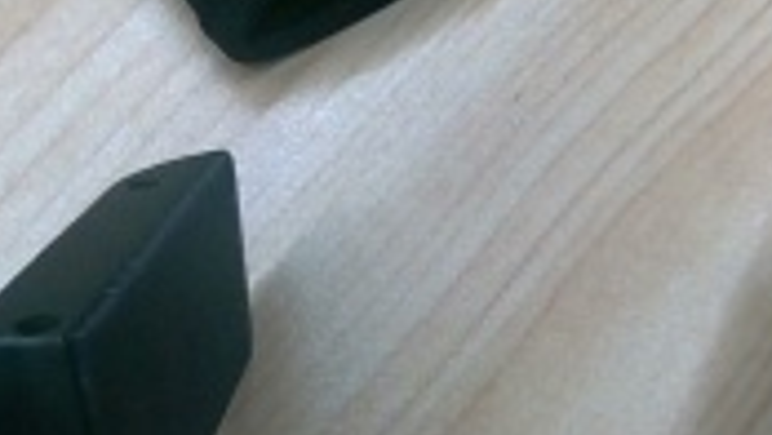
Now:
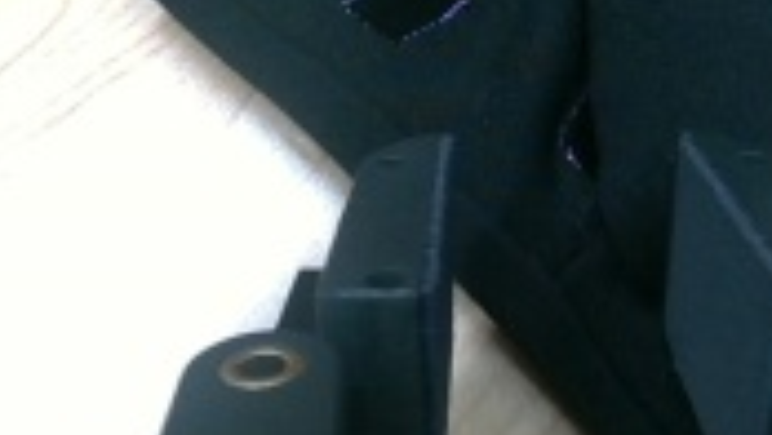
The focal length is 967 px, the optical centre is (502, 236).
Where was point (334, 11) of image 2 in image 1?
out of view
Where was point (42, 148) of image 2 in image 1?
out of view
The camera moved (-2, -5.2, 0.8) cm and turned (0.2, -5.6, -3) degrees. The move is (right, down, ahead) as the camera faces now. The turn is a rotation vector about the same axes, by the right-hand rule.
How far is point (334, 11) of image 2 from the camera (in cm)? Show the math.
Same point in image 1: out of view, so can't triangulate
Depth by eye: about 12.4 cm
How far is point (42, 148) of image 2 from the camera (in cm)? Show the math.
Same point in image 1: out of view, so can't triangulate
Depth by eye: about 13.0 cm
